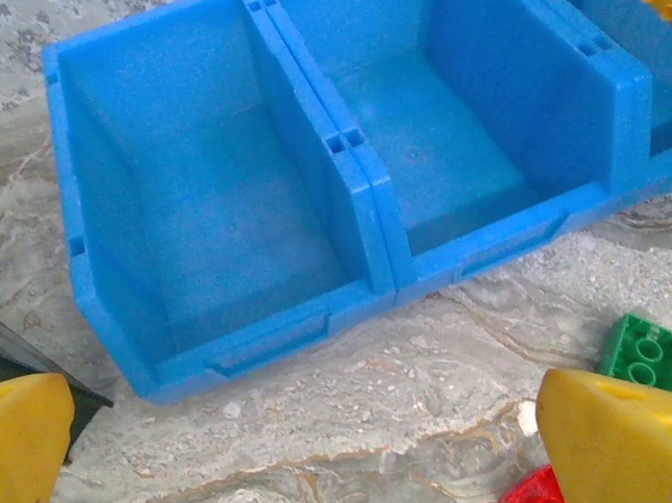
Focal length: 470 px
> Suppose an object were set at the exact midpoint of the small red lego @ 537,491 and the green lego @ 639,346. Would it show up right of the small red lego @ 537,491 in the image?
yes
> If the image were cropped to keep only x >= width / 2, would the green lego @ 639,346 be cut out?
no
